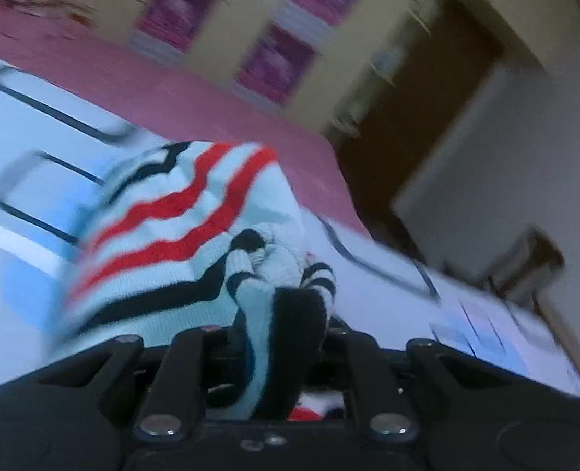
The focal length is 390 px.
How far is pixel x=480, y=287 from me, looking through this camera in cm? Roughly is fine. Spell it out.
Two hundred twenty-six centimetres
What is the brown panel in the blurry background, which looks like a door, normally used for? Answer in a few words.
Closing off a doorway
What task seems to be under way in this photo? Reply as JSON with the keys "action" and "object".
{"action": "gripping and handling", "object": "striped cloth"}
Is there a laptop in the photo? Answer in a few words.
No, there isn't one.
